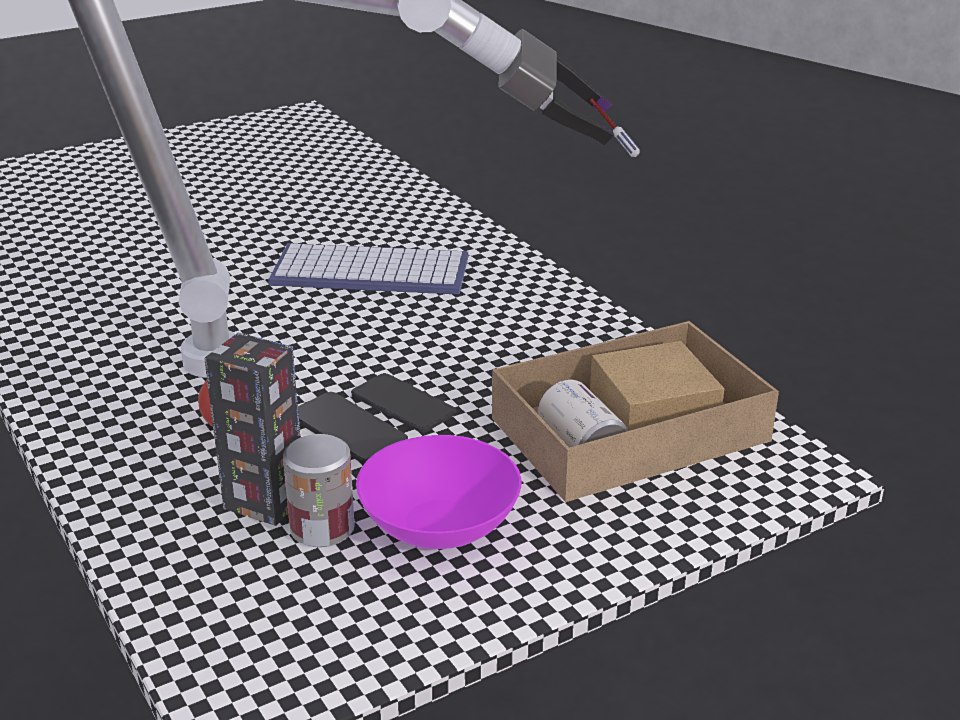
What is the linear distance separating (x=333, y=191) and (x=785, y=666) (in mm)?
1160

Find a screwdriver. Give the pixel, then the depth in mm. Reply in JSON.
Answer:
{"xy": [619, 133], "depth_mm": 1653}

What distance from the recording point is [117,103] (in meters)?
1.540

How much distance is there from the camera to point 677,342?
1667 mm

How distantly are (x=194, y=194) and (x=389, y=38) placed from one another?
10.677 ft

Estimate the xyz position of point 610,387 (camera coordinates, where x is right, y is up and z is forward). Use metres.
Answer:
(0.165, -0.035, 1.592)

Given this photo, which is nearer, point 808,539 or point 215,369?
point 215,369

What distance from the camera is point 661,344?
1662 millimetres

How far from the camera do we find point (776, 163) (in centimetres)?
414.5

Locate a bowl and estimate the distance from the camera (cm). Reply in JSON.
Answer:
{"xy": [439, 490], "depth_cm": 150.0}

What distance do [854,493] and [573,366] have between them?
15.39 inches

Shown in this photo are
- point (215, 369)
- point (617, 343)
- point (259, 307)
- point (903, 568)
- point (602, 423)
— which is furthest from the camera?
point (903, 568)

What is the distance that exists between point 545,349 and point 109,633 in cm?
100.1

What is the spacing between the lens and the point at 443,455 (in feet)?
4.949

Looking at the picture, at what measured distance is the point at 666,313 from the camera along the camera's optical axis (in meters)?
3.257

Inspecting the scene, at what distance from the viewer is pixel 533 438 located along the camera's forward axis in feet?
5.047

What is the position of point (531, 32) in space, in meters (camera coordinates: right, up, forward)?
(0.223, 1.416, 5.431)

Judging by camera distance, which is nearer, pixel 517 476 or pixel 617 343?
pixel 517 476

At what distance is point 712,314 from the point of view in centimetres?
325.3
